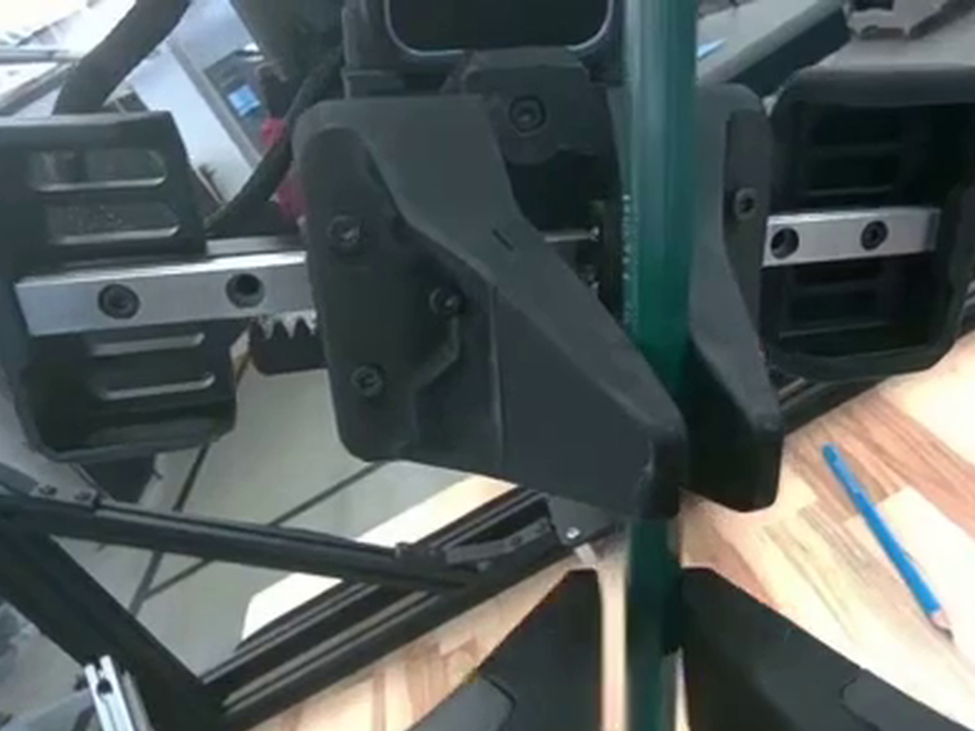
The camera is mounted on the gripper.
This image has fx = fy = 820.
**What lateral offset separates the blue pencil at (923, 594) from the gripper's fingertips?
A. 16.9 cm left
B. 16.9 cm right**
B.

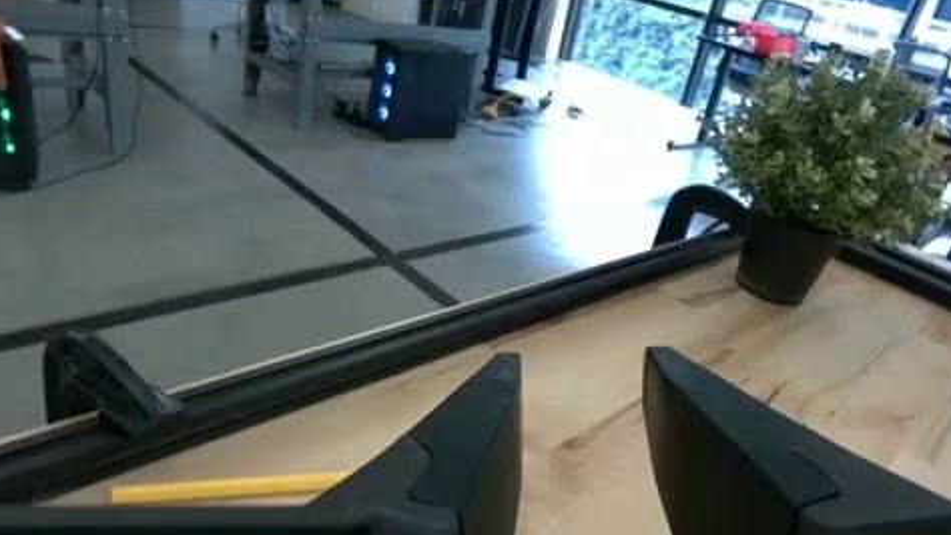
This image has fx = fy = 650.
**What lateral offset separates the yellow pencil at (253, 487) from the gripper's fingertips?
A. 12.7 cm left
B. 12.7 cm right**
A.

